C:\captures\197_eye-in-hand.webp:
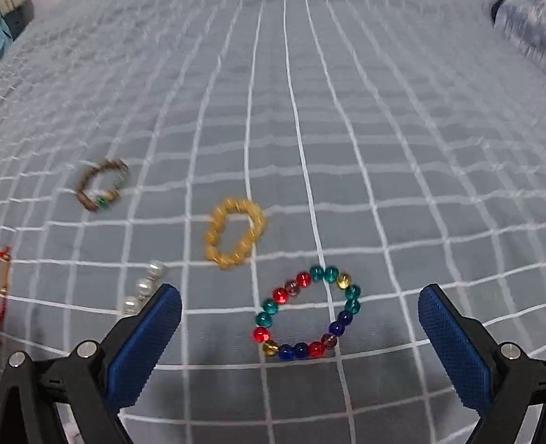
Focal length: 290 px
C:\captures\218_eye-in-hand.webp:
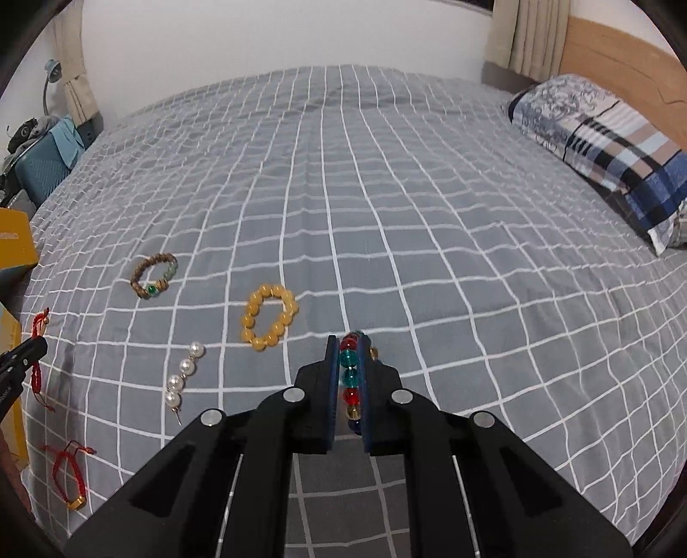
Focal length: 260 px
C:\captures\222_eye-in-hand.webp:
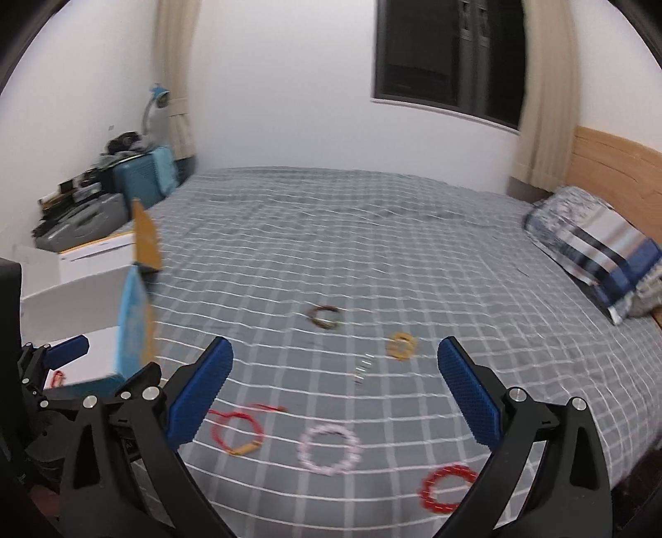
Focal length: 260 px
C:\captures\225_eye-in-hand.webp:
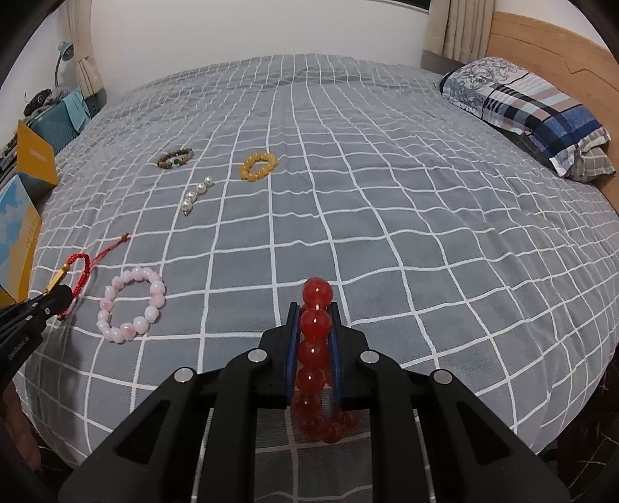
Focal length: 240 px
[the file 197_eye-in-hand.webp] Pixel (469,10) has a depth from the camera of 50.6 cm.
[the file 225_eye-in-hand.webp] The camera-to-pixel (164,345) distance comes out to 12.4 cm.
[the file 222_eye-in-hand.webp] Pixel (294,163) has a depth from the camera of 118.2 cm.
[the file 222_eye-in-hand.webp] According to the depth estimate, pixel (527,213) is 93.9 cm from the camera.
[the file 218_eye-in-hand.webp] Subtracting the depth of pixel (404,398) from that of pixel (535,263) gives 14.9 cm.
